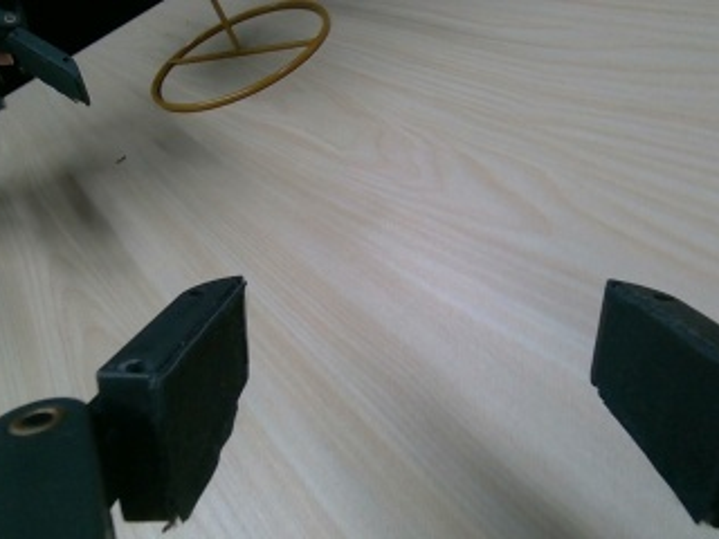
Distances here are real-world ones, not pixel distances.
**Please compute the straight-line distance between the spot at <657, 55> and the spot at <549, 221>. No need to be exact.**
Approximately 12 centimeters.

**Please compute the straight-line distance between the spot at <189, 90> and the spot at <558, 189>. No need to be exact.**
Approximately 31 centimeters.

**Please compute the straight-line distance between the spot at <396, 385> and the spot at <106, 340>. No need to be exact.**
Approximately 15 centimeters.

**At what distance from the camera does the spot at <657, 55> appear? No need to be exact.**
Approximately 24 centimeters.

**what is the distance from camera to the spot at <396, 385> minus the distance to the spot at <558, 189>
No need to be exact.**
Approximately -3 centimeters.

